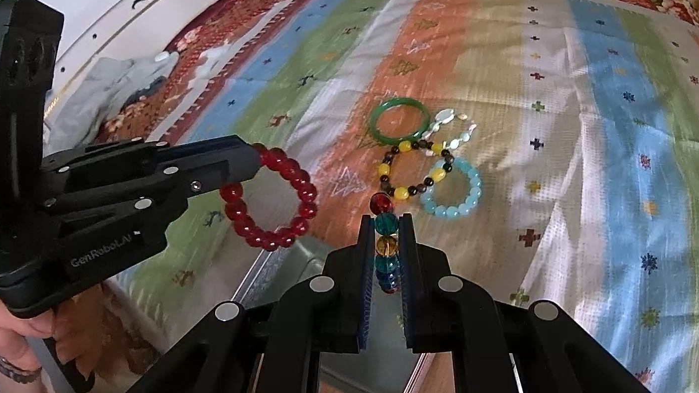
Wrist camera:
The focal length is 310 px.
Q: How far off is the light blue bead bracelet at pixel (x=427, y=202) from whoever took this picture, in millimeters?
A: 290
